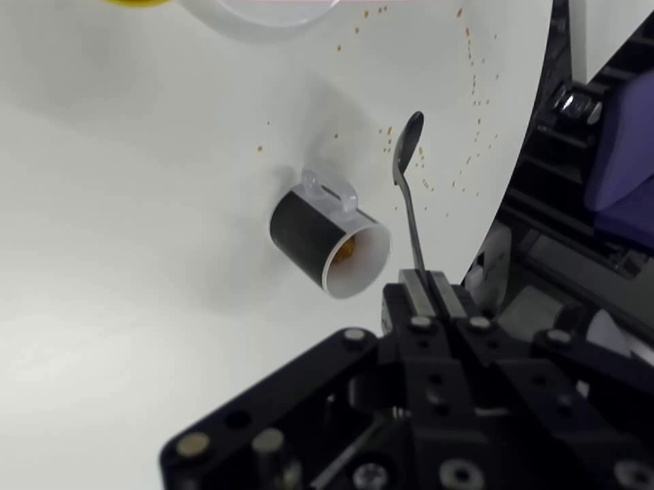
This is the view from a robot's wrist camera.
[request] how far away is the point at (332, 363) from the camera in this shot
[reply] Around 108 millimetres
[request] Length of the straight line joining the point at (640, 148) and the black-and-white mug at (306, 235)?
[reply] Around 1525 millimetres
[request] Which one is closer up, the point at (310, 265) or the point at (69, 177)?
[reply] The point at (69, 177)
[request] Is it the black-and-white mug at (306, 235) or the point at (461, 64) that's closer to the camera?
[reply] The black-and-white mug at (306, 235)
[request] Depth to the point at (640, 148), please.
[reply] Around 1515 millimetres
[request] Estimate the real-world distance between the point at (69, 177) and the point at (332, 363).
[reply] Around 313 millimetres
